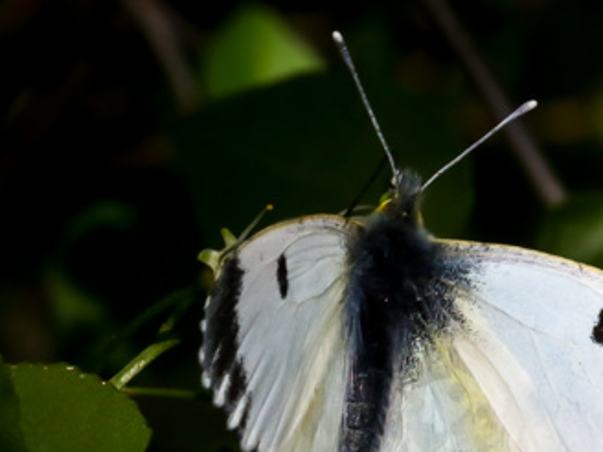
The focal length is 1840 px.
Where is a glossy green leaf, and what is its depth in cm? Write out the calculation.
Pixel: (315, 153)
Edge pixels: (179, 157), (469, 160)
Span in pixels = √((469 − 179)² + (160 − 157)²) = 290 px
Real span ≈ 1.8 cm
Depth = focal length × real span / span in pixels = 1840 × 1.8 / 290 = 11.4 cm
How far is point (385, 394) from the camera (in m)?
0.103
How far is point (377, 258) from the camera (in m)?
0.107
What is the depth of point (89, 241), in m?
0.143
